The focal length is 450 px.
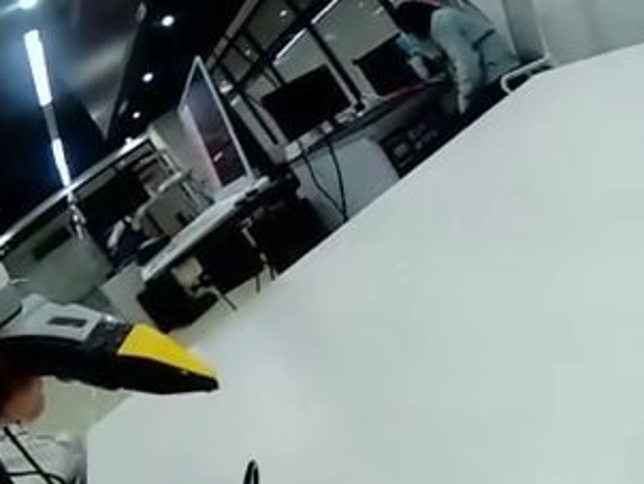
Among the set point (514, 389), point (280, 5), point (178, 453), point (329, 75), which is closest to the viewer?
point (514, 389)

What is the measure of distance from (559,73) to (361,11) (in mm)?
3112

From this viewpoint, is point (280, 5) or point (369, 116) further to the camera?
point (280, 5)

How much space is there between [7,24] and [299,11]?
2551 millimetres

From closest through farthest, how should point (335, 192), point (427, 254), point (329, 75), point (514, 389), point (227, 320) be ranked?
point (514, 389), point (427, 254), point (227, 320), point (335, 192), point (329, 75)

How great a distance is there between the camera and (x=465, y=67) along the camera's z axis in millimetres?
1859

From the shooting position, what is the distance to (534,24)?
172.4 cm

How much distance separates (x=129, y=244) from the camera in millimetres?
3537

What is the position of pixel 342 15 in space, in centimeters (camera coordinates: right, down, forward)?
(26.3, -201.1, 366.8)

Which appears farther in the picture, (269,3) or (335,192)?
(269,3)

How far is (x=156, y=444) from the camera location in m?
0.354

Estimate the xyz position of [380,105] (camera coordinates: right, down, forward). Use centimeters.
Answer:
(35.0, -77.1, 246.6)

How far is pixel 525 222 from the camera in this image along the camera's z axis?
366 millimetres

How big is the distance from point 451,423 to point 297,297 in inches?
12.51

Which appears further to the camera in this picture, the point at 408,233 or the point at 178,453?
the point at 408,233

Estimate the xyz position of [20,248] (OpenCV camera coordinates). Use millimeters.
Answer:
(-3184, -32, 4048)

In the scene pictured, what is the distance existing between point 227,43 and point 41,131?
2.118 m

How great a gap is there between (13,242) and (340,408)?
16.308 ft

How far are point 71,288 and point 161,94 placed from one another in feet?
7.579

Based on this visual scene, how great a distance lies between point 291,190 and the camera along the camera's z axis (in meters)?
0.884

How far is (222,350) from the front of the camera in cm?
48.6

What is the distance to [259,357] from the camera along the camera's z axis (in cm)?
42.2

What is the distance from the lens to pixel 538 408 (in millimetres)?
189
